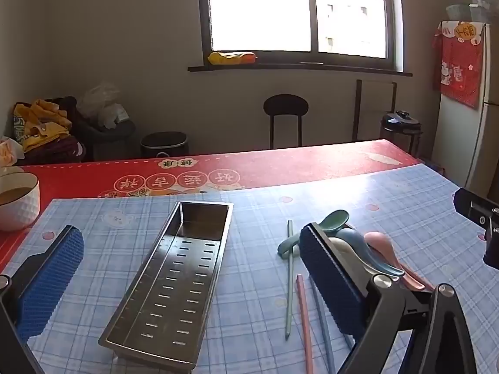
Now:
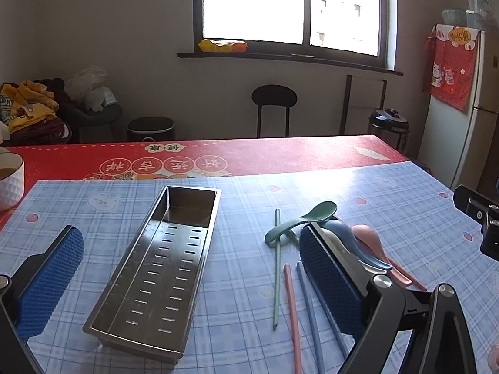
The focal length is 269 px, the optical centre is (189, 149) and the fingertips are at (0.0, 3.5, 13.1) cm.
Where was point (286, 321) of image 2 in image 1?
[298, 330]
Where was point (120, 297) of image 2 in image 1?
[135, 311]
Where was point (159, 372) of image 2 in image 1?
out of view
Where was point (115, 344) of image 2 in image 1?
[130, 356]
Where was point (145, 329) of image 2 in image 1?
[160, 342]
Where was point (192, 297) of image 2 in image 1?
[205, 309]
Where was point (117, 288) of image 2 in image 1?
[132, 302]
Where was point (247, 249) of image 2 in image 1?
[260, 261]
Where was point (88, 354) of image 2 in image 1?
[104, 366]
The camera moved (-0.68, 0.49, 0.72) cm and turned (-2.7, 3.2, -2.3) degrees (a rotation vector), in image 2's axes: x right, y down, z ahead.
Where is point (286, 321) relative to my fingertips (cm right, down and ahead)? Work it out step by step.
In image 1: (298, 330)
Lens distortion: too large to triangulate
Depth ≈ 23.9 cm
Right of the camera ≈ 10.8 cm
Down from the camera ≈ 19.1 cm
From the fingertips = (right, down, depth) - fingertips = (10.8, 19.1, 23.9) - (0.0, 3.5, 13.1) = (10.8, 15.6, 10.8) cm
Between the fingers? no
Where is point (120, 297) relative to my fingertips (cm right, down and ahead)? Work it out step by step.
In image 1: (135, 311)
Lens distortion: too large to triangulate
Depth ≈ 26.6 cm
Right of the camera ≈ -7.9 cm
Down from the camera ≈ 16.9 cm
From the fingertips = (right, down, depth) - fingertips = (-7.9, 16.9, 26.6) - (0.0, 3.5, 13.1) = (-7.9, 13.4, 13.5) cm
Between the fingers? no
